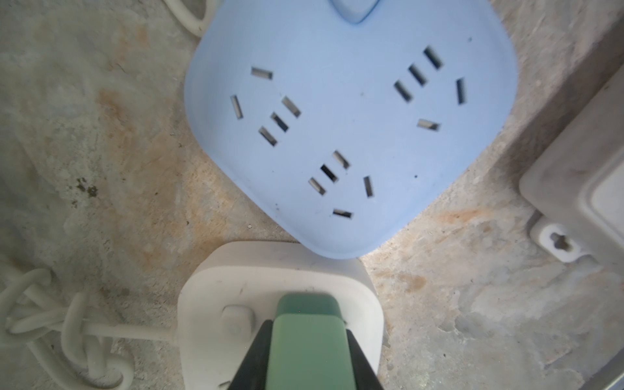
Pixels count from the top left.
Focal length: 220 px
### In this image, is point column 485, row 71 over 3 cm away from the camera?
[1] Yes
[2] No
1

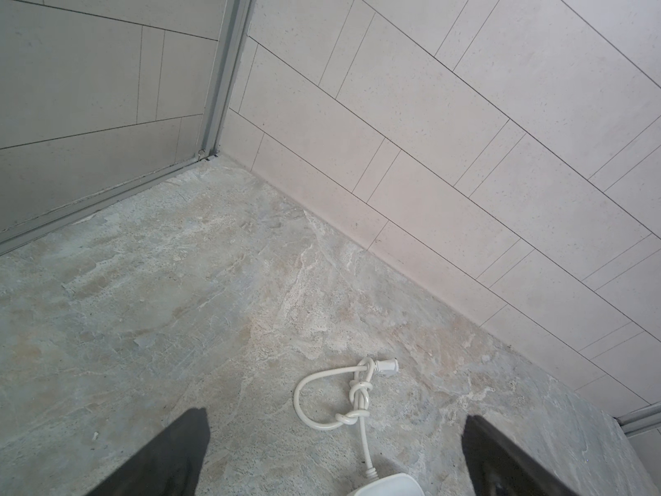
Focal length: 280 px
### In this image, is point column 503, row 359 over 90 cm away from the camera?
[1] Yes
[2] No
2

